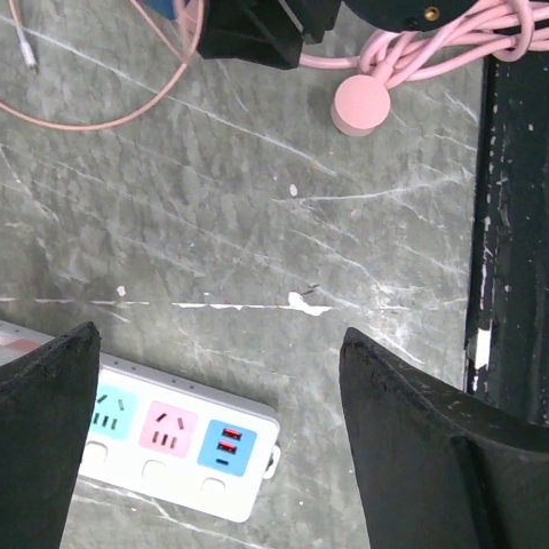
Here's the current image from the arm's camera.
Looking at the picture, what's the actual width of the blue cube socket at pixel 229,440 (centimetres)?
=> About 3.3 cm across.
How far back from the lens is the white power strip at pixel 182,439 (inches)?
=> Approximately 13.1 in.
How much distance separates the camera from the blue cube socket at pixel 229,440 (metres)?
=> Its depth is about 0.334 m.
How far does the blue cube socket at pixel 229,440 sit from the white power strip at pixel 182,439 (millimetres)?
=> Approximately 32 mm.
